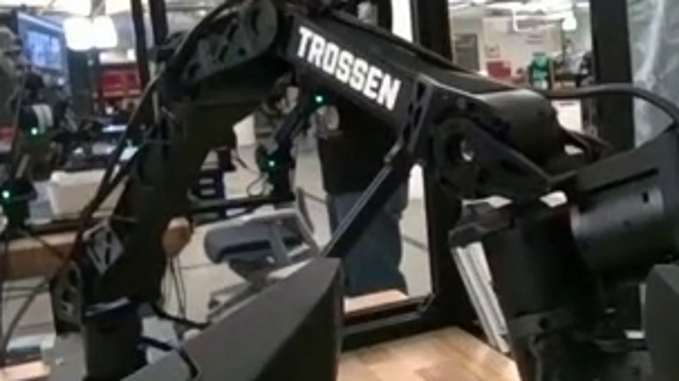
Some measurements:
Prompt: Between the spot at (x=296, y=57) and the spot at (x=534, y=110), what's closest to the camera?
Response: the spot at (x=534, y=110)

Prompt: How far is the spot at (x=635, y=357) from me, looking through this camera, in meters? Round it.
Response: ~0.35m

Prompt: What distance is the spot at (x=630, y=256) from the camera at, in meters? Round it.
Response: ~0.34m

Prompt: Quick one: depth of the spot at (x=245, y=99), in meters? Round it.
Response: ~0.58m

Prompt: In terms of distance to the camera, which is greater: the spot at (x=469, y=346) or the spot at (x=355, y=97)?
Response: the spot at (x=469, y=346)

